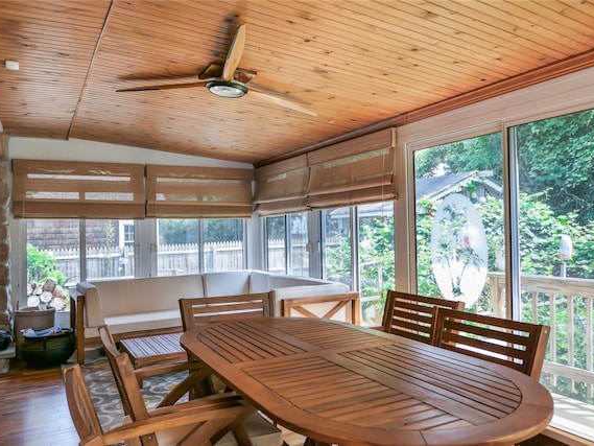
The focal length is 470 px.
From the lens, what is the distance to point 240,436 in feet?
6.14

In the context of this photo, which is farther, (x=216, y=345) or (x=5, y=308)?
(x=5, y=308)

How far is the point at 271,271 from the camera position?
263 inches

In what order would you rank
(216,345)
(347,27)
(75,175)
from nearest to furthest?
(216,345) → (347,27) → (75,175)

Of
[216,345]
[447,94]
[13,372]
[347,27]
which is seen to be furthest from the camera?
[13,372]

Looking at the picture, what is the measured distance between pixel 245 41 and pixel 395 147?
1.91 metres

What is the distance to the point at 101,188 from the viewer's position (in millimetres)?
5854

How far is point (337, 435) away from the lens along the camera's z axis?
125 centimetres

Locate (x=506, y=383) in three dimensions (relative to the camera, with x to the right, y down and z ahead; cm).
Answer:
(73, 56, 165)

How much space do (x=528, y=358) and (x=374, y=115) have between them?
2.87m

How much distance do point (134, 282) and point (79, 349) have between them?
1033mm

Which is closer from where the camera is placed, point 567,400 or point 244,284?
point 567,400

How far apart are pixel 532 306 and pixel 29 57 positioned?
393 cm

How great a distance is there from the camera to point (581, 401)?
3060mm

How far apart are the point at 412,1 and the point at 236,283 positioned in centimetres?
453

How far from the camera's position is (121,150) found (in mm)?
6065

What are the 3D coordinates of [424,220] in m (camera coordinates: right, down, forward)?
(1.12, -0.02, 4.15)

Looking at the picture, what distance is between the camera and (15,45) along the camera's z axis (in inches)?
120

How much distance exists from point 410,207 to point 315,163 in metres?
1.54

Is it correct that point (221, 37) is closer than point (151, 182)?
Yes

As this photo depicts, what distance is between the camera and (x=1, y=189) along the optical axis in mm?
4981

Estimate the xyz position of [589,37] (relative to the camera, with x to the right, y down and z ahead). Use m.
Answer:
(1.60, -1.02, 2.60)

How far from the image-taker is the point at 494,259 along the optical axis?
11.5ft
